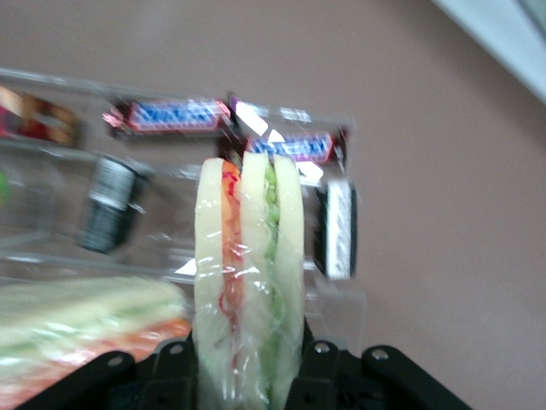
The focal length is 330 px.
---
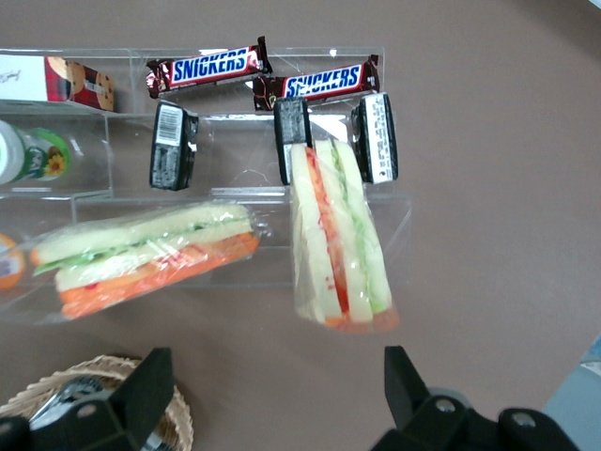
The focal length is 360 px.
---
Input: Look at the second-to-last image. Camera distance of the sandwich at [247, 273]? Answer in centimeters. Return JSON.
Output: {"answer_cm": 11.5}
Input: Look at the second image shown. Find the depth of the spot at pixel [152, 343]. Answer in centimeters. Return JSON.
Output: {"answer_cm": 47.8}
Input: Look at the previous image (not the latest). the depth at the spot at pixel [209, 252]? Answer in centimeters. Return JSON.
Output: {"answer_cm": 11.5}
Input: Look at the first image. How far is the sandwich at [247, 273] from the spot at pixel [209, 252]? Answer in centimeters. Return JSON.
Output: {"answer_cm": 1.5}
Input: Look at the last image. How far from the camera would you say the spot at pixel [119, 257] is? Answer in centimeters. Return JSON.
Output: {"answer_cm": 22.7}
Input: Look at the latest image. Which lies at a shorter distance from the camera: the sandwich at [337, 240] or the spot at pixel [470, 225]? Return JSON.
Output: {"answer": "sandwich at [337, 240]"}
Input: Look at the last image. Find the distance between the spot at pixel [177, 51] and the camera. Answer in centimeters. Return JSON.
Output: {"answer_cm": 43.0}
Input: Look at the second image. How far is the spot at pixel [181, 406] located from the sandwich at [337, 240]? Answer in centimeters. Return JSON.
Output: {"answer_cm": 36.0}
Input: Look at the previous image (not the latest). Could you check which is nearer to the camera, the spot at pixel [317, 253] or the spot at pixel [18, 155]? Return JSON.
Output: {"answer": "spot at pixel [317, 253]"}
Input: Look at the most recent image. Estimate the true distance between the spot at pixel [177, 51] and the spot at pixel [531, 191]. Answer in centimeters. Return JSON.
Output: {"answer_cm": 47.5}
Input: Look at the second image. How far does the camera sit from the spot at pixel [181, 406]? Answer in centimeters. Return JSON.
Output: {"answer_cm": 45.7}
